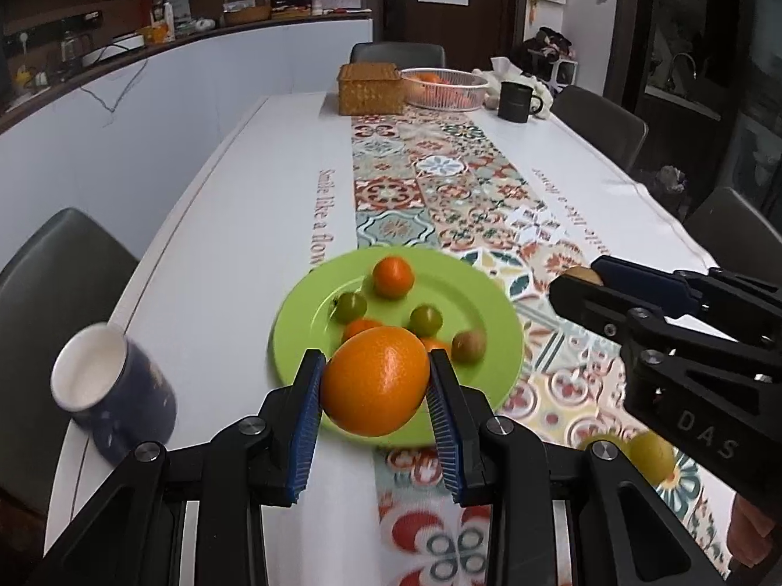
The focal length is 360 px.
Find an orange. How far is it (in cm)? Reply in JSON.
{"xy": [373, 383], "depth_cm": 9.0}
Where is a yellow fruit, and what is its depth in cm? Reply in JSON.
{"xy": [648, 451], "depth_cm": 17.7}
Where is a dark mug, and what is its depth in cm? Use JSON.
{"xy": [112, 388], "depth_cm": 17.9}
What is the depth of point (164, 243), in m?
0.436
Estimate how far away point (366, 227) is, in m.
0.455
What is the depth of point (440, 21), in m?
1.869
